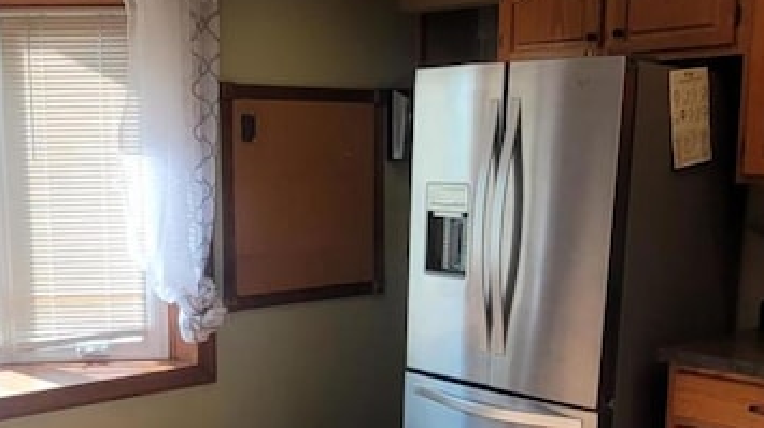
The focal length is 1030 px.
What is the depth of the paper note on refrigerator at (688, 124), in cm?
305.9
